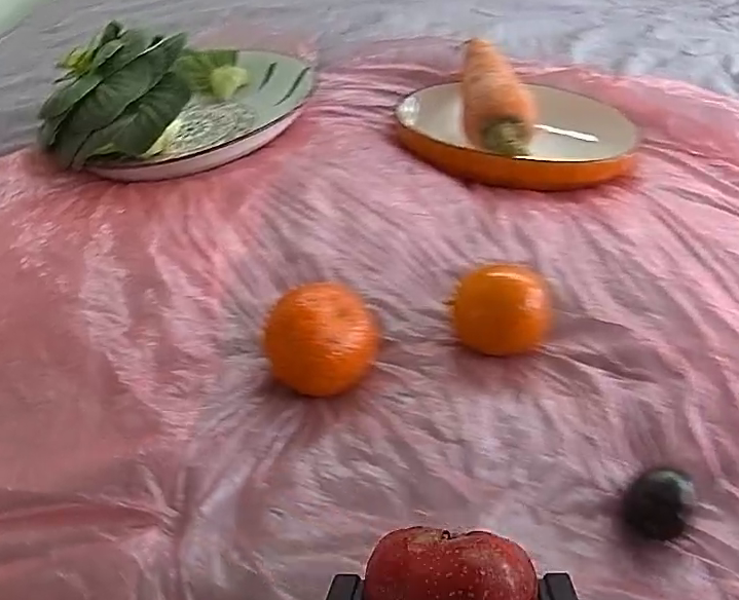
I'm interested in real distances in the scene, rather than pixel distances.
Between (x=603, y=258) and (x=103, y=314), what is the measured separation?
9.32 inches

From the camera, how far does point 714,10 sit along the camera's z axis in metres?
0.980

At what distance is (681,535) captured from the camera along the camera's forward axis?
0.604 ft

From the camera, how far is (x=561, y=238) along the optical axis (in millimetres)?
317

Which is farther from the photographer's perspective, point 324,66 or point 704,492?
point 324,66

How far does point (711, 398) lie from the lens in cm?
23.1

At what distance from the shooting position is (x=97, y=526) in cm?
18.9

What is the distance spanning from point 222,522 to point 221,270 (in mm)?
133

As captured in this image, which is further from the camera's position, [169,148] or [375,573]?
[169,148]

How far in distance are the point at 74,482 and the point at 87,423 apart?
0.026 meters

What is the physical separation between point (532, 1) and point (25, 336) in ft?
2.533

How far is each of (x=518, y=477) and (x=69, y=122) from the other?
13.76 inches

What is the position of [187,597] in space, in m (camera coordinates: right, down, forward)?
(-0.059, 0.088, 0.174)

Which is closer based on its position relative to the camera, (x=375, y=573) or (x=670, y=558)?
(x=375, y=573)

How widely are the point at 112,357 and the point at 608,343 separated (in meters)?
0.208

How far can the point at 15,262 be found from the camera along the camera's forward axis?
280mm

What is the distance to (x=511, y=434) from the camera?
0.740 feet

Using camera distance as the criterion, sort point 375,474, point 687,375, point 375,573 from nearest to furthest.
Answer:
1. point 375,573
2. point 375,474
3. point 687,375

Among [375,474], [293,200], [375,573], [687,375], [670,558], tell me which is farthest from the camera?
[293,200]

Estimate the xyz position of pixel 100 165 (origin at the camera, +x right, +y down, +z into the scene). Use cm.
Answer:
(-17.4, -9.3, 38.0)

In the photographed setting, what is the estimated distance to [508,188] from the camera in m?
0.374

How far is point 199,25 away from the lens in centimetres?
63.2

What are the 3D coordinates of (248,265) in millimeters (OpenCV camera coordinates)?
(-57, -17, 298)
